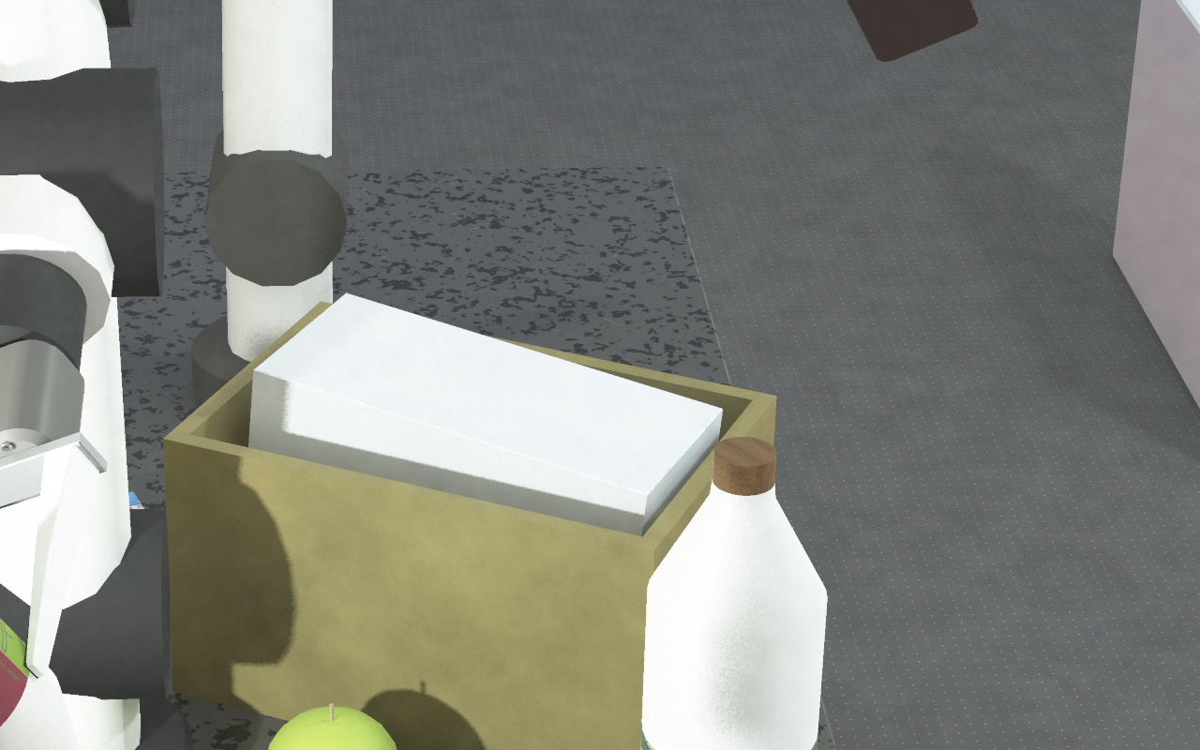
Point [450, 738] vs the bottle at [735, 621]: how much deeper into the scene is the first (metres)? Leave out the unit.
0.31
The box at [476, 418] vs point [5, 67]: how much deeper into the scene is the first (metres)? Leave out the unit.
0.40
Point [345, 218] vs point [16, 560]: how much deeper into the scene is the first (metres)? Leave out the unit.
0.46
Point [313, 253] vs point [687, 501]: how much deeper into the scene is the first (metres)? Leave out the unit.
0.38
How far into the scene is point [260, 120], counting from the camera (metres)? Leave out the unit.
2.11
